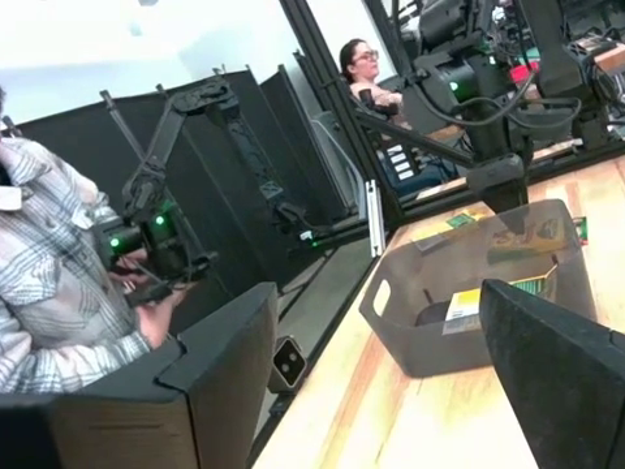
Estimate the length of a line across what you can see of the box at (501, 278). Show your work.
Actual span: about 19.3 cm
Edge pixels: (372, 329), (581, 248)
Apparent span = sqrt((581 - 372)^2 + (329 - 248)^2) = 224 px
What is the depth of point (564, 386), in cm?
7.5
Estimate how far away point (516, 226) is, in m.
0.423
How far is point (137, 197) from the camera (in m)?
0.621
